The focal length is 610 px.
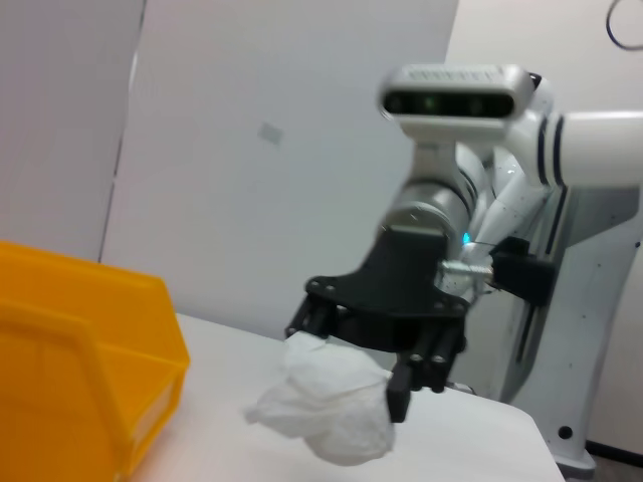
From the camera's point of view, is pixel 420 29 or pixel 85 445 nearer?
pixel 85 445

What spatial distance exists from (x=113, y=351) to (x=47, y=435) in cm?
12.0

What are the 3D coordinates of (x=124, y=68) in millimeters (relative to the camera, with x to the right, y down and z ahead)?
(-253, -234, 820)

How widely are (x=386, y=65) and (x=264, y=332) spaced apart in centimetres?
39.6

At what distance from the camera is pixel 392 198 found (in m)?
0.81

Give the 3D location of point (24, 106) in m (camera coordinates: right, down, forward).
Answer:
(-0.331, -0.157, 0.706)

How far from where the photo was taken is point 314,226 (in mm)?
831

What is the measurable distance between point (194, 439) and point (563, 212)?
168.5 centimetres

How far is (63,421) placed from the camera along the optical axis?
1.175ft

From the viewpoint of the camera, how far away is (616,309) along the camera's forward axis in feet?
6.24

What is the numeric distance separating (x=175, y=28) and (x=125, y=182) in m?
0.22

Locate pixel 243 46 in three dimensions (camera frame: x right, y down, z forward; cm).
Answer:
(-9.4, -26.2, 81.4)

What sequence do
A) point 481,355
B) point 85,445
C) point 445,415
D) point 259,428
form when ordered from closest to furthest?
1. point 85,445
2. point 259,428
3. point 445,415
4. point 481,355

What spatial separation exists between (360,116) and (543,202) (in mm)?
1251

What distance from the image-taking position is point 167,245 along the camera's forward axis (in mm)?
859

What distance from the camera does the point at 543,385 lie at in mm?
1945

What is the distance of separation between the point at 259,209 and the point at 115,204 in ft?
0.67

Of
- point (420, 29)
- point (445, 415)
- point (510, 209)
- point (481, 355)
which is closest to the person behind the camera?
point (445, 415)

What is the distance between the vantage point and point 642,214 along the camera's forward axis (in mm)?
1854

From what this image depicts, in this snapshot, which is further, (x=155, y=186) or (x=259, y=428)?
(x=155, y=186)

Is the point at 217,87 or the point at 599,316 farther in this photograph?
the point at 599,316

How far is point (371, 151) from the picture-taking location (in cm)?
81.1

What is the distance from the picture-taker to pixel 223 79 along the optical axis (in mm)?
822
